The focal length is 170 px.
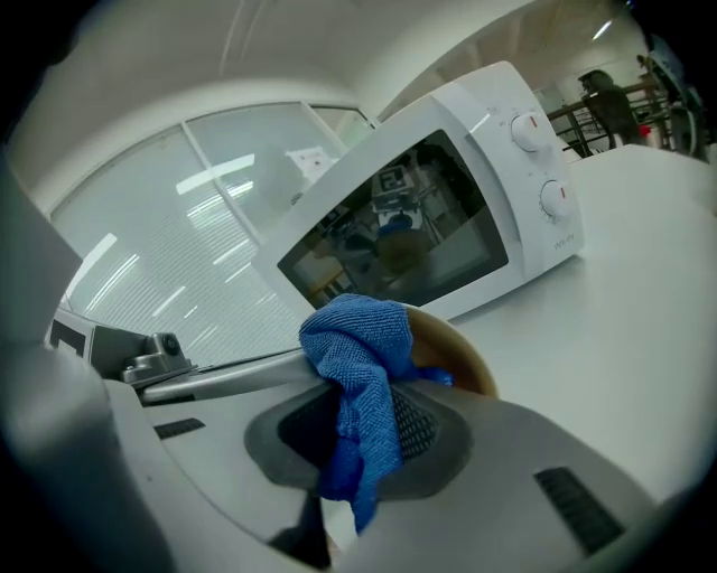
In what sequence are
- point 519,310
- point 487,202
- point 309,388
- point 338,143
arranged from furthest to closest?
point 338,143 > point 519,310 > point 487,202 > point 309,388

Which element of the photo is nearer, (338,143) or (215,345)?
(215,345)

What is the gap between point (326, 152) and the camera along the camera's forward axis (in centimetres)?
104.9

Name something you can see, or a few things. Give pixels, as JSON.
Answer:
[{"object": "tan bowl", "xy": [459, 356]}]

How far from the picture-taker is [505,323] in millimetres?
159

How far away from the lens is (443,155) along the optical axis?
0.13 m

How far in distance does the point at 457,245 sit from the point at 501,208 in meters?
0.06

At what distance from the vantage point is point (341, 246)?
0.20 m

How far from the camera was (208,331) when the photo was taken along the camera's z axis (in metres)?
0.56

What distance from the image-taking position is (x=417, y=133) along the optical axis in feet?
0.40

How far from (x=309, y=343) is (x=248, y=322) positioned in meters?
0.76

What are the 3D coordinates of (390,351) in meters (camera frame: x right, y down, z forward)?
(0.015, 0.034, 0.085)

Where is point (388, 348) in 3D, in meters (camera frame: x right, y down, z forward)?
(0.014, 0.032, 0.085)

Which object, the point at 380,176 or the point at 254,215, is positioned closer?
the point at 380,176

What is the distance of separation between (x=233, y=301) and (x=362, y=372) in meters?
0.81

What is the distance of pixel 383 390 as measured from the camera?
0.08 metres

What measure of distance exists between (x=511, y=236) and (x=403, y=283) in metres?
0.14

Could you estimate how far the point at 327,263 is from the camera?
0.22m
